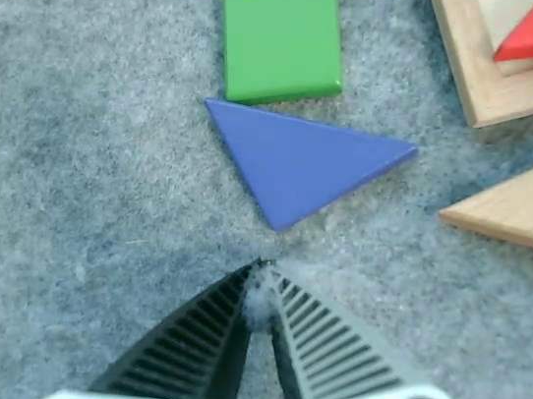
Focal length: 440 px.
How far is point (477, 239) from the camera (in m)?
0.124
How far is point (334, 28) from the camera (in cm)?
12.8
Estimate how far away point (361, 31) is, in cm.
13.5
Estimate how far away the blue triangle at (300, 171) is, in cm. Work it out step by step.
True size ~ 3.1 cm
Opposite edges: (288, 226), (312, 121)
Apparent size = sqrt((312 - 288)**2 + (226 - 121)**2) = 108 px
Distance = focal length * true size / apparent size = 440 * 3.1 / 108 = 12.6 cm
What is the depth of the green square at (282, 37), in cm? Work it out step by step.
True size ~ 3.4 cm
Opposite edges: (225, 41), (339, 35)
Apparent size = sqrt((339 - 225)**2 + (41 - 35)**2) = 114 px
Distance = focal length * true size / apparent size = 440 * 3.4 / 114 = 13.1 cm
